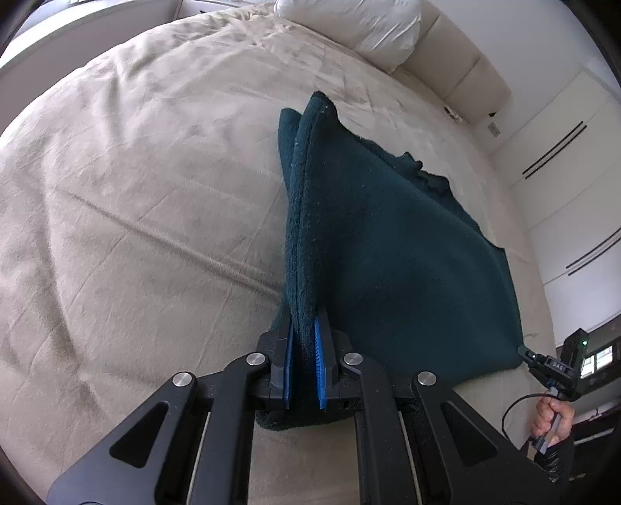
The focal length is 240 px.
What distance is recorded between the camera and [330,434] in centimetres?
10.4

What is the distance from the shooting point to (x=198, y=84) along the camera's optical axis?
0.18 m

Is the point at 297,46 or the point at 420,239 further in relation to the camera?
the point at 297,46

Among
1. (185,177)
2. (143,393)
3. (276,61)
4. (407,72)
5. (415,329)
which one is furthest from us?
(407,72)

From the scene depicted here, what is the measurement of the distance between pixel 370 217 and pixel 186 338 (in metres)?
0.14

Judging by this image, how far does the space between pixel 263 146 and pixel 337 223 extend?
8.8 cm

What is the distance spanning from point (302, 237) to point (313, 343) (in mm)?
53

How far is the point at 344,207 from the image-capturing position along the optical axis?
15.8 cm

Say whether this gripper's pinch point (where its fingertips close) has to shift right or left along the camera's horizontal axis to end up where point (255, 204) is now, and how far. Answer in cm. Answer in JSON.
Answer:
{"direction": "left", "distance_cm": 3.0}

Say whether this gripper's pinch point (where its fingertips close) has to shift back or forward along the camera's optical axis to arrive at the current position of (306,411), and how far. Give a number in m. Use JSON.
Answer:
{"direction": "back", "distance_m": 0.039}

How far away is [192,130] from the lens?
150 mm

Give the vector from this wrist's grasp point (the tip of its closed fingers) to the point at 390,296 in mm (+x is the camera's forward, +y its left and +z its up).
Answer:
(21, -58, 4)

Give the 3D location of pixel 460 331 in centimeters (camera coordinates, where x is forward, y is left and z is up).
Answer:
(17.5, -14.1, -7.3)

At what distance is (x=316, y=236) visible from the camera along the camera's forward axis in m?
0.13

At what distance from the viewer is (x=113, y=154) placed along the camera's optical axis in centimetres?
11.1

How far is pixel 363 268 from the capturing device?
14.8 cm

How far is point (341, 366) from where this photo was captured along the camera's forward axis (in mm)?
73

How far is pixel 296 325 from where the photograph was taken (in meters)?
0.10

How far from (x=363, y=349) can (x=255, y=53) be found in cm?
40.4

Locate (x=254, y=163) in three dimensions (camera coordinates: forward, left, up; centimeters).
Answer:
(16.3, 3.6, 6.3)

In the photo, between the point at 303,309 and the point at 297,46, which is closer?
the point at 303,309

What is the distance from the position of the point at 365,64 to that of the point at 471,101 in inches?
53.43

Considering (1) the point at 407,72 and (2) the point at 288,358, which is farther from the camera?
(1) the point at 407,72

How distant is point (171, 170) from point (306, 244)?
9.7 centimetres

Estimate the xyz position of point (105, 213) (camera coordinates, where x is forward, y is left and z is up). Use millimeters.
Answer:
(97, 109, 21)

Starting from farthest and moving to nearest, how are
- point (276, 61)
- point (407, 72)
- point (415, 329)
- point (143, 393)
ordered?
point (407, 72)
point (276, 61)
point (415, 329)
point (143, 393)

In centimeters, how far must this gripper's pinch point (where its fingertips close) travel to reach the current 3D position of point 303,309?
2.7
